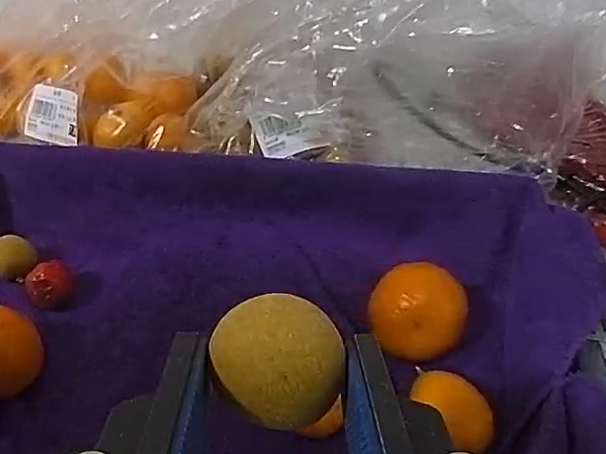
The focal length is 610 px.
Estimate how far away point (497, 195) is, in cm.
30.0
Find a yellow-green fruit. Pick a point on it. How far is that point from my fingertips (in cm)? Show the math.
Where the fingertips would meet: at (279, 365), depth ≈ 12.9 cm
Yellow-green fruit: at (277, 352), depth ≈ 10.6 cm
Ahead = object depth − fingertip depth = 10.6 − 12.9 = -2.3 cm
Right of the fingertips ≈ -0.1 cm
Down from the fingertips ≈ -0.9 cm
Total distance = √(ahead² + right² + down²) = √((-2.3)² + (-0.1)² + (-0.9)²) = 2.5 cm
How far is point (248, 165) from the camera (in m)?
0.322
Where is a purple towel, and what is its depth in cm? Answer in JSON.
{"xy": [167, 240], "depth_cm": 32.4}
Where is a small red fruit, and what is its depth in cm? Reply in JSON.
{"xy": [46, 285], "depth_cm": 27.8}
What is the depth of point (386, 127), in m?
0.341
